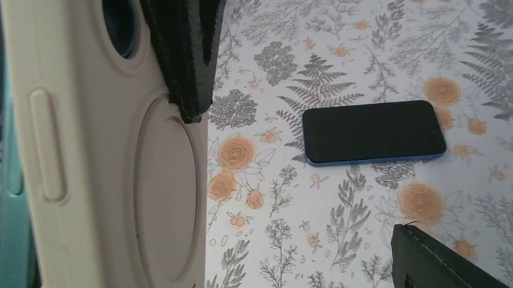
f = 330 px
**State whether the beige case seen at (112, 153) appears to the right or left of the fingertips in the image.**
left

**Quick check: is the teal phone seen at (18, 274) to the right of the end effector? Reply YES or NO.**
NO

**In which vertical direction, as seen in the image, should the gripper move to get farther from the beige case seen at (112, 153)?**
down

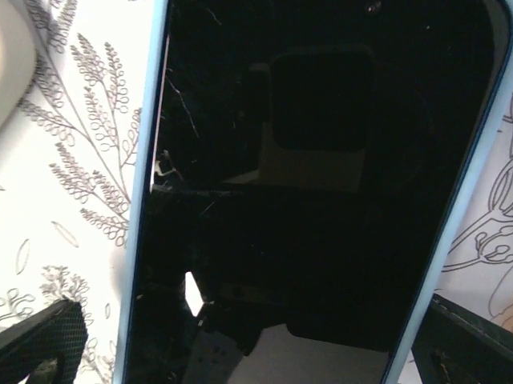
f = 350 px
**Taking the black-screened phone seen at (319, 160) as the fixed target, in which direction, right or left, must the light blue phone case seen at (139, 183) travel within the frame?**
right

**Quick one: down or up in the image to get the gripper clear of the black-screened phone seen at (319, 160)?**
down

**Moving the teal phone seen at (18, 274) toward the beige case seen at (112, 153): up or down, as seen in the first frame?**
up

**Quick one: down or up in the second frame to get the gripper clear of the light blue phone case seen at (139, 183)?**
down

